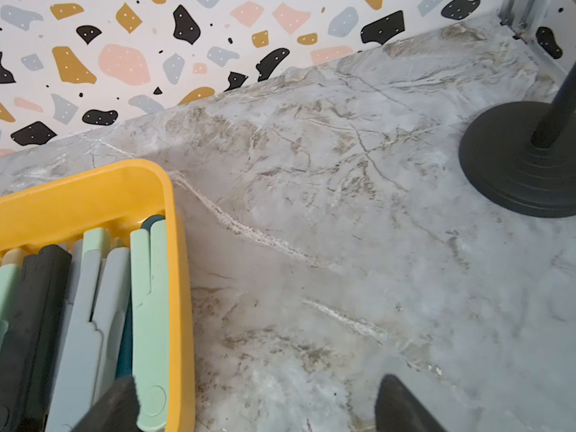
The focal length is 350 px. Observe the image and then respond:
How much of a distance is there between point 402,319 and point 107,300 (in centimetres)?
22.5

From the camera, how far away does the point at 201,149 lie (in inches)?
15.61

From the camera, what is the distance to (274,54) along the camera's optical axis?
0.443m

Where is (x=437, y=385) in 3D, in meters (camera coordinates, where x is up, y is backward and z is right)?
(-0.109, -0.256, 0.102)

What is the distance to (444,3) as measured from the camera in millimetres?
441

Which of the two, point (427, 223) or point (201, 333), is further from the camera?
point (427, 223)

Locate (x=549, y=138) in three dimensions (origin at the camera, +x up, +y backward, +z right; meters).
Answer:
(0.060, -0.302, 0.213)

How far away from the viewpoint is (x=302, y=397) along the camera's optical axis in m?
0.262

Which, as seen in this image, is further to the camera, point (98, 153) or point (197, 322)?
point (98, 153)

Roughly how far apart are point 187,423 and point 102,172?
20.9cm

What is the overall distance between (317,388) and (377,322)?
2.57 inches

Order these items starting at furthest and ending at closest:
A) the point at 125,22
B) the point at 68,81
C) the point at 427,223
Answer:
the point at 68,81 > the point at 125,22 > the point at 427,223

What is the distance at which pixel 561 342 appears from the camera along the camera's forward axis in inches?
10.24

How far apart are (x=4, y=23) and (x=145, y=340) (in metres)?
0.361

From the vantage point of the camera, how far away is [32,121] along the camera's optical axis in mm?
436

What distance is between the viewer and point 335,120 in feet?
1.276

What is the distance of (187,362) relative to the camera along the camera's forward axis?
23.6 cm

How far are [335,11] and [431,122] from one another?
175mm

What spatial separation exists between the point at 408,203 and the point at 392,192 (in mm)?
17

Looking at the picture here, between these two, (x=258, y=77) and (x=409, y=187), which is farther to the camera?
(x=258, y=77)

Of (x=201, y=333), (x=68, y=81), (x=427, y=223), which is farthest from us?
(x=68, y=81)

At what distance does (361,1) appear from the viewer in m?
0.415

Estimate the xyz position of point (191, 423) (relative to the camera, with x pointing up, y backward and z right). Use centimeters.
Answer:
(-12.8, -23.0, -6.5)
